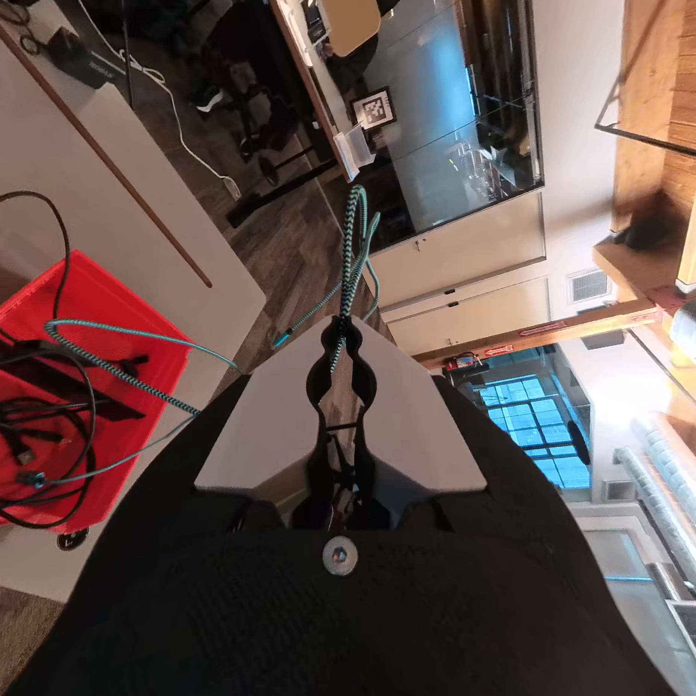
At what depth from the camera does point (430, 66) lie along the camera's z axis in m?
2.993

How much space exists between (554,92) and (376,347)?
14.096 feet

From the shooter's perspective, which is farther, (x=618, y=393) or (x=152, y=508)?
(x=618, y=393)

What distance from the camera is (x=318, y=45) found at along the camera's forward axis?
1.659m

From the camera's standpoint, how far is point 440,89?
10.182 feet

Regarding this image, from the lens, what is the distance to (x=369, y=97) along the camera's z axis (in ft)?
7.495

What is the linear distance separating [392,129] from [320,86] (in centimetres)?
219.8

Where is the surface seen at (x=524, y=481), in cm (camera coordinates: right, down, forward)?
(3.8, 2.9, 6.6)

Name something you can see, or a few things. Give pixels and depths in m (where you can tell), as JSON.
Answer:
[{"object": "folded teal-and-black braided cable", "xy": [351, 257]}, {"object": "red plastic bin", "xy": [110, 296], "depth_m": 0.453}]

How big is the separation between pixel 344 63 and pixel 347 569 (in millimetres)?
2544

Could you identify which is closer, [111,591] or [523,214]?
[111,591]

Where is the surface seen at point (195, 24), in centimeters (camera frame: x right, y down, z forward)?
(-109.7, -232.6, 213.2)

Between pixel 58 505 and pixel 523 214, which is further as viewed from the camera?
pixel 523 214

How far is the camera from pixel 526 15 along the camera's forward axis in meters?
2.696

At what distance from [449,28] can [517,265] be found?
2.700m

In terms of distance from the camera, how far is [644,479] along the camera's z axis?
405.4 centimetres

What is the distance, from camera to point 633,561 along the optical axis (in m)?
5.118

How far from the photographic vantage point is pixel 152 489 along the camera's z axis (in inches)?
2.52
